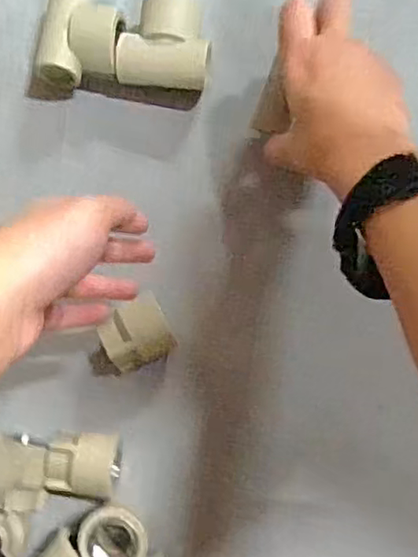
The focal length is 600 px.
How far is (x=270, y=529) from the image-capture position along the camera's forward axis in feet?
1.388

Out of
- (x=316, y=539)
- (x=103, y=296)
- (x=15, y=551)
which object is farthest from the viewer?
(x=316, y=539)

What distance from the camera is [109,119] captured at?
1.493 ft

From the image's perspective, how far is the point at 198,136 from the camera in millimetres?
452

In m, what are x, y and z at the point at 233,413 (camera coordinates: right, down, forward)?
(0.018, 0.099, 0.436)

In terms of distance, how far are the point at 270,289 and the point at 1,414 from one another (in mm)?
214

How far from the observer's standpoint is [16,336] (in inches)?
8.96

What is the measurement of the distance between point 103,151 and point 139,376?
0.557ft

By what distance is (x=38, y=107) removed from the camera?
452 mm

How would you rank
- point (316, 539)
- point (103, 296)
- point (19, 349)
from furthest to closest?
point (316, 539), point (103, 296), point (19, 349)

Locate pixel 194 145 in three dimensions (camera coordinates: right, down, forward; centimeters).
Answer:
(-1.1, -9.7, 45.1)

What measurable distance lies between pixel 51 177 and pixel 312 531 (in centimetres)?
32.0

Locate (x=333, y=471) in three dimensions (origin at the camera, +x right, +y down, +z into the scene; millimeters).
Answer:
(88, 137, 424)

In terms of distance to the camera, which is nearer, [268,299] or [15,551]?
[15,551]

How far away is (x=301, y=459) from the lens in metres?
0.428

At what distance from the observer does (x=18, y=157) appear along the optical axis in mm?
446

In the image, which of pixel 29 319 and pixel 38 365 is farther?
pixel 38 365

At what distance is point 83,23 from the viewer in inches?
16.56

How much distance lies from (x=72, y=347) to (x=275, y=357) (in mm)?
153

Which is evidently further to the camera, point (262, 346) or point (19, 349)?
point (262, 346)

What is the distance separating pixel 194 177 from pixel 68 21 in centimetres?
13.6

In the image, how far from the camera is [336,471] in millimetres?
423

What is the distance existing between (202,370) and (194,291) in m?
0.059
